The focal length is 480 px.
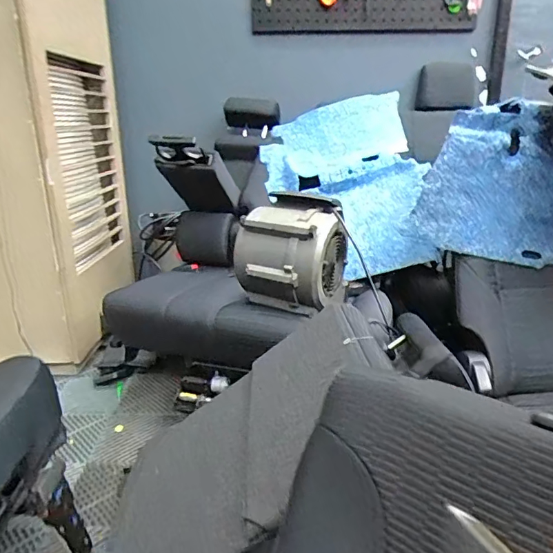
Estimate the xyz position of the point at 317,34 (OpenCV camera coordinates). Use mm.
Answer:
(149, -878, 1739)

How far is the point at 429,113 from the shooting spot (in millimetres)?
1870

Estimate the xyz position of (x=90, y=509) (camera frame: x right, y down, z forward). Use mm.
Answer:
(-394, 494, 1015)

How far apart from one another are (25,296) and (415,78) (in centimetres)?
156.0

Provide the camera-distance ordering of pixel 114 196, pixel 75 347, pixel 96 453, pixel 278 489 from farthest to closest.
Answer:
pixel 114 196
pixel 75 347
pixel 96 453
pixel 278 489

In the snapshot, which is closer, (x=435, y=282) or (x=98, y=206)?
(x=435, y=282)

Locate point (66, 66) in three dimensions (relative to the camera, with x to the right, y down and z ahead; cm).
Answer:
(-61.3, -61.3, 139.6)

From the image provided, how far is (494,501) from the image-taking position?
389 millimetres

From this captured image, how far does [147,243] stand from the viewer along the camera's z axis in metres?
1.816

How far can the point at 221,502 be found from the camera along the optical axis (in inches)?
27.72

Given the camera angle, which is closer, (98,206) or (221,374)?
(221,374)

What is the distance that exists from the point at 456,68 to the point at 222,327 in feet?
4.653

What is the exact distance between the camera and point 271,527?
0.601m

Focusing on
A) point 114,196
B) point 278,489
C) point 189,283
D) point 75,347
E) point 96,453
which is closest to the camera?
point 278,489

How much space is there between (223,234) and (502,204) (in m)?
0.808

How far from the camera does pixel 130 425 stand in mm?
1263

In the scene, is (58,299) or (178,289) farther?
(58,299)

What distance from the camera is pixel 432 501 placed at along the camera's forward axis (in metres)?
0.414

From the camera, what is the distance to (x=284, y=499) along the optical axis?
61.2 centimetres

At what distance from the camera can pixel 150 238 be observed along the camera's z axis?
180.8 centimetres

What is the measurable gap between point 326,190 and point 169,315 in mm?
651

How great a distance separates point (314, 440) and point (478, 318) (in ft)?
2.905

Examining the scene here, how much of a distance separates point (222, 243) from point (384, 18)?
3.394ft
